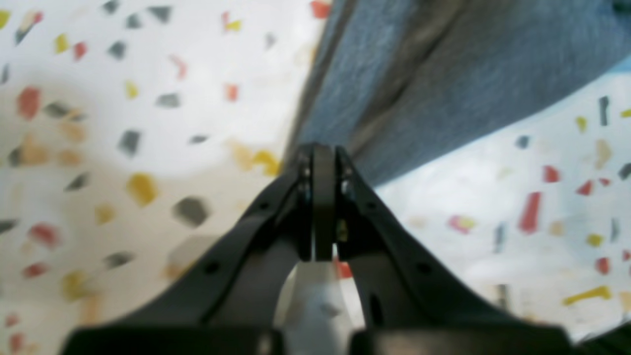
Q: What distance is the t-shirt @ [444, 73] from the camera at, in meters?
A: 0.118 m
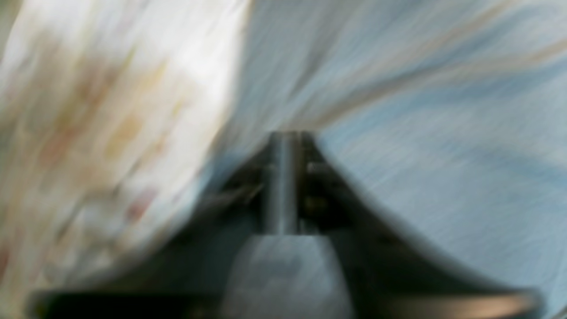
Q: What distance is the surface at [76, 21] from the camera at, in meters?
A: 0.165 m
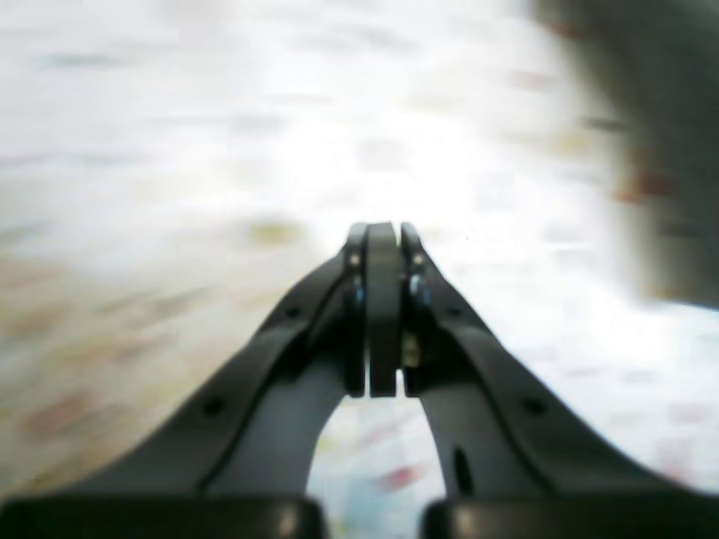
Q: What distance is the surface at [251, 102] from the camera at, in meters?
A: 0.153 m
